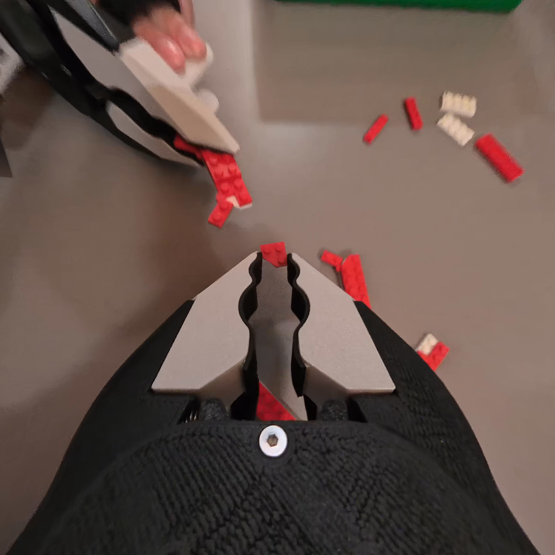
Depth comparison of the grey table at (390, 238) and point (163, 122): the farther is the grey table at (390, 238).
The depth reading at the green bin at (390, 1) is 25cm.
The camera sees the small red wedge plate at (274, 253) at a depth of 15cm.
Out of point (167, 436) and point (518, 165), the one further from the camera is point (518, 165).
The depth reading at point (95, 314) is 17cm.
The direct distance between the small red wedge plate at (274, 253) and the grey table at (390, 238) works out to 11cm.
